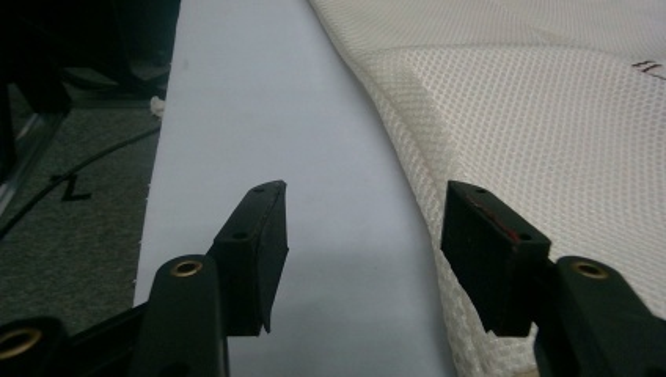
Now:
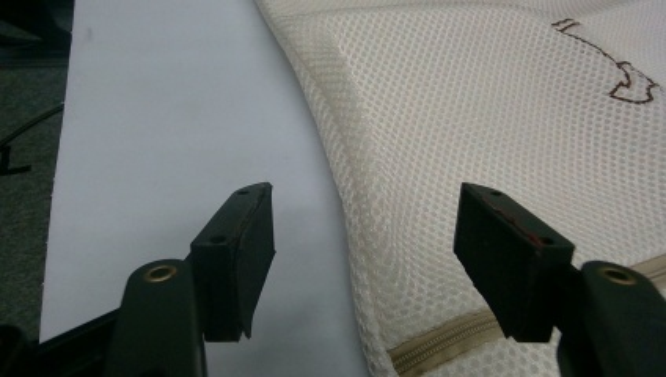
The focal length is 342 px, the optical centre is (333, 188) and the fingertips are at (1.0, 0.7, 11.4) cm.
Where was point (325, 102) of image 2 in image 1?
[406, 129]
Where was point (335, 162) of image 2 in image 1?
[418, 185]
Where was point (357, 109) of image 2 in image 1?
[442, 133]
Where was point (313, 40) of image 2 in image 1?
[393, 71]
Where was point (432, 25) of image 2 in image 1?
[509, 63]
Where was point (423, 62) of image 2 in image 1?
[501, 96]
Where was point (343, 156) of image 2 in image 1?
[427, 179]
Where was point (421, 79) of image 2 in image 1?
[500, 112]
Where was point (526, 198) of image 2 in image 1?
[624, 236]
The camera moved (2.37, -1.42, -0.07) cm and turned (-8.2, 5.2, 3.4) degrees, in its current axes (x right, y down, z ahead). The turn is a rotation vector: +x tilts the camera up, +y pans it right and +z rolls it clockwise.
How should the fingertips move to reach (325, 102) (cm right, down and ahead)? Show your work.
Match in image 1: (406, 129)
Lens distortion: small
With the camera's turn undone = (406, 129) rotated by (8.2, -5.2, -3.4) degrees = (371, 75)
Disparity in x = 371 - 325 = 46 px
Pixels from centre = 371 - 333 = 38 px
Depth = (focal length · move right - pixels from centre · move ahead) / disparity = (342 · 2.37 - 38 · (-0.07)) / 46 = (810.54 - (-2.66)) / 46 = 813.2 / 46 = 17.7 cm
Right of the camera = (x - centre x) · depth / focal length = (325 - 333) · 17.7 / 342 = -0.4 cm
Down from the camera = (y - centre y) · depth / focal length = (102 - 188) · 17.7 / 342 = -4.5 cm
Offset = (right, down, depth) - fingertips = (-0.4, -4.5, 17.7) - (1.0, 0.7, 11.4) = (-1.4, -5.2, 6.3) cm
If I closed now, would that point be between the fingertips? no
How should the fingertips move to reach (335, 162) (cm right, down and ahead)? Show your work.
Match in image 1: (418, 185)
Lens distortion: small
With the camera's turn undone = (418, 185) rotated by (8.2, -5.2, -3.4) degrees = (385, 132)
Disparity in x = 385 - 335 = 50 px
Pixels from centre = 385 - 333 = 52 px
Depth = (focal length · move right - pixels from centre · move ahead) / disparity = (342 · 2.37 - 52 · (-0.07)) / 50 = (810.54 - (-3.64)) / 50 = 814.18 / 50 = 16.3 cm
Right of the camera = (x - centre x) · depth / focal length = (335 - 333) · 16.3 / 342 = 0.1 cm
Down from the camera = (y - centre y) · depth / focal length = (162 - 188) · 16.3 / 342 = -1.2 cm
Offset = (right, down, depth) - fingertips = (0.1, -1.2, 16.3) - (1.0, 0.7, 11.4) = (-0.9, -1.9, 4.9) cm
If I closed now, would that point be between the fingertips? no
